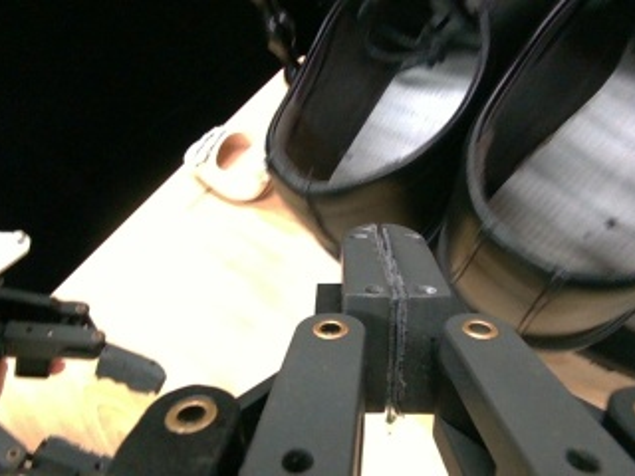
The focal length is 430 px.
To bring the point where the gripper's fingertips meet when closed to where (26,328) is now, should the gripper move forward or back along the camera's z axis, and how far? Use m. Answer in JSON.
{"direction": "forward", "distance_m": 0.138}

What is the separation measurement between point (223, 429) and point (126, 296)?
43.9 centimetres

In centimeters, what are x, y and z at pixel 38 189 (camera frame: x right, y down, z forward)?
(-58.9, -10.4, 94.8)

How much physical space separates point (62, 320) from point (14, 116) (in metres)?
0.828

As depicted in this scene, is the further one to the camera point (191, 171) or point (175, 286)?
point (191, 171)

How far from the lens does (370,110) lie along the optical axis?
223 mm

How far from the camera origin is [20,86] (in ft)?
2.916

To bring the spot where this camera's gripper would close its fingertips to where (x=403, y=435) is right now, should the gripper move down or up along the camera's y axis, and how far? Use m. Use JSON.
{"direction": "down", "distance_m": 0.123}

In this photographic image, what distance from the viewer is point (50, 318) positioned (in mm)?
259

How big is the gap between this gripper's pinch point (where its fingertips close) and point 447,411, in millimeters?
47

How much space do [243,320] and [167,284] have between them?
10.6 cm

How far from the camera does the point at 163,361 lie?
38.4 cm

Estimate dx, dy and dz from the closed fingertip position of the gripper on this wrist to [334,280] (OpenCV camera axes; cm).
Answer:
(-0.1, 3.0, 25.7)

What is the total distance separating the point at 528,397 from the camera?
54mm

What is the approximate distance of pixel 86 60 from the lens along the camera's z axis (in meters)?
0.966

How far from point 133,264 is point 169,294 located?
73 mm

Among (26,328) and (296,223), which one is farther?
(296,223)

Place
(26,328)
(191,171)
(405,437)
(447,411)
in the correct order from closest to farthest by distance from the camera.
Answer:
(447,411)
(26,328)
(405,437)
(191,171)

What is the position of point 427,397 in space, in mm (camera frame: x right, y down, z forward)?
(21, 31, 82)

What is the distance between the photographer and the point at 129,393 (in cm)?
37.7

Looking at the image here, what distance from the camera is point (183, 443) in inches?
1.97

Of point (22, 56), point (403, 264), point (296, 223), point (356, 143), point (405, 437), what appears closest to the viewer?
point (403, 264)

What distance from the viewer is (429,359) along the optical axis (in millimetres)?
81

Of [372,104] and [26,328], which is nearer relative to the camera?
[372,104]

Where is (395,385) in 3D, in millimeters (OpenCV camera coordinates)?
(15, 29, 82)

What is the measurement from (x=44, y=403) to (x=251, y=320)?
0.684 ft

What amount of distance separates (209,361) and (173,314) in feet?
0.235
